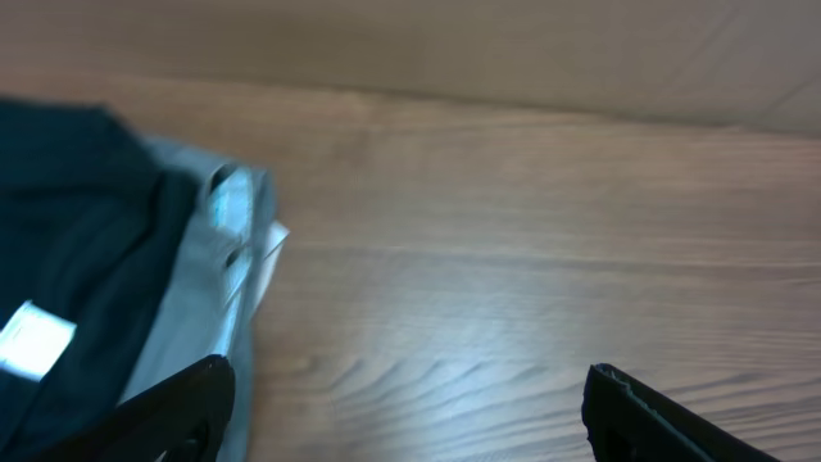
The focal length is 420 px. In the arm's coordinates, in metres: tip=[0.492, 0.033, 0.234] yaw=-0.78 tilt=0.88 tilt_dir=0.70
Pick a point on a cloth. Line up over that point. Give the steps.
Cloth: pixel (95, 207)
Going straight down, the gripper lands at: (371, 405)
Error right in the picture ~ -0.150 m
Error up in the picture ~ 0.088 m
Picture right, in the arm's axes = (cos(yaw), sin(yaw)) = (cos(-0.78), sin(-0.78)) = (0.711, -0.703)
Picture up, in the arm's axes = (-sin(yaw), cos(yaw)) = (0.703, 0.711)
Move = error right * picture right + error up * picture up = -0.150 * (0.711, -0.703) + 0.088 * (0.703, 0.711) = (-0.045, 0.168) m
Goal = tip + move = (0.492, 0.033) + (-0.045, 0.168) = (0.447, 0.201) m
Length of the move = sqrt((-0.045)**2 + 0.168**2) = 0.174 m
Lined up before the move (within 0.02 m)? 0.174 >= 0.02, so no
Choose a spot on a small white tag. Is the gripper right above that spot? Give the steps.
Small white tag: pixel (35, 334)
Going straight down, the gripper lands at: (371, 405)
Error right in the picture ~ -0.179 m
Error up in the picture ~ 0.029 m
Picture right, in the arm's axes = (cos(yaw), sin(yaw)) = (cos(-0.78), sin(-0.78)) = (0.711, -0.703)
Picture up, in the arm's axes = (-sin(yaw), cos(yaw)) = (0.703, 0.711)
Move = error right * picture right + error up * picture up = -0.179 * (0.711, -0.703) + 0.029 * (0.703, 0.711) = (-0.107, 0.146) m
Goal = tip + move = (0.492, 0.033) + (-0.107, 0.146) = (0.385, 0.179) m
Length of the move = sqrt((-0.107)**2 + 0.146**2) = 0.181 m
Lined up (within 0.02 m)? 0.181 >= 0.02, so no
